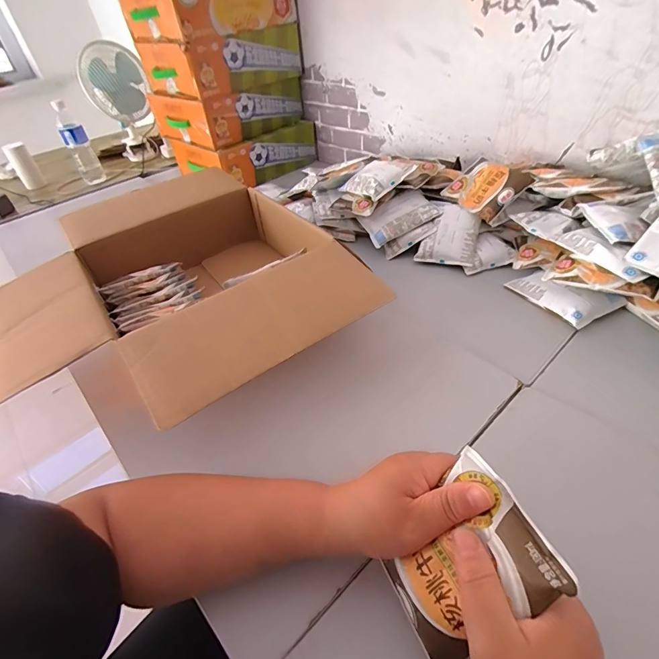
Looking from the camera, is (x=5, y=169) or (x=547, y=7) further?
(x=5, y=169)

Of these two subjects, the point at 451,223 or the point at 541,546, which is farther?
the point at 451,223

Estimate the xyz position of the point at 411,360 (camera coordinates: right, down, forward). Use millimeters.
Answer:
(107, 40, 504)

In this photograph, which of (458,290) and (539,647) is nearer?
(539,647)

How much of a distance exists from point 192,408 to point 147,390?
56mm

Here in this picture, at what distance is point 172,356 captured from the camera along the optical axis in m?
0.405

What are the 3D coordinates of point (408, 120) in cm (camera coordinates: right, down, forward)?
(17.5, -46.3, 85.1)

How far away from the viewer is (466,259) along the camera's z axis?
25.05 inches

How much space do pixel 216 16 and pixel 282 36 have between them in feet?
0.579

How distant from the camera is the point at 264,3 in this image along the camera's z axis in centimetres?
84.4

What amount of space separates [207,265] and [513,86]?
630 mm

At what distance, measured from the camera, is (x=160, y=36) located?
85.4 centimetres

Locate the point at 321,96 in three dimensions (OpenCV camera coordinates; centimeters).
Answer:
(-2.2, -60.6, 100.1)

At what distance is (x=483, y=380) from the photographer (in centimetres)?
47.2

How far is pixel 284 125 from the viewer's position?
1.045 meters

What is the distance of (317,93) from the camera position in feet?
3.291

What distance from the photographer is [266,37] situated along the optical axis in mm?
889

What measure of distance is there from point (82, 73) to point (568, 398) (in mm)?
1565

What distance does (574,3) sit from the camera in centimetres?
55.1

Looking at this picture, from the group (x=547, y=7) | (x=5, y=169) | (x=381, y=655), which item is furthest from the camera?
(x=5, y=169)

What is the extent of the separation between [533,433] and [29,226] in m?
1.450

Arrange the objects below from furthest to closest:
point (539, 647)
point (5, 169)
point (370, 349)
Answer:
point (5, 169) > point (370, 349) > point (539, 647)

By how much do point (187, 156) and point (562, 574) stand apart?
3.900 feet
